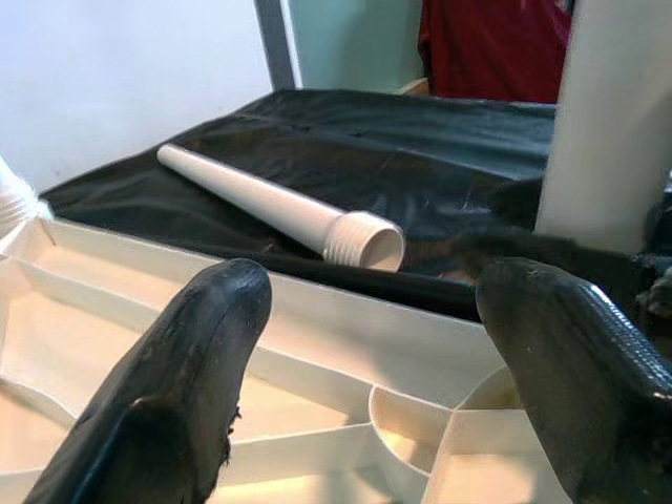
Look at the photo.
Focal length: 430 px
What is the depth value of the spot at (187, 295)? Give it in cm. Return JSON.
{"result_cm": 7.5}
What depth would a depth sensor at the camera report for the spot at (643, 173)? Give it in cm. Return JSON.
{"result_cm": 13.7}
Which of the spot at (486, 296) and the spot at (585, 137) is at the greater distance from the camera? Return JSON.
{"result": "spot at (585, 137)"}
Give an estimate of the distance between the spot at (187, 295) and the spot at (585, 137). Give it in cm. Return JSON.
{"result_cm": 13.6}
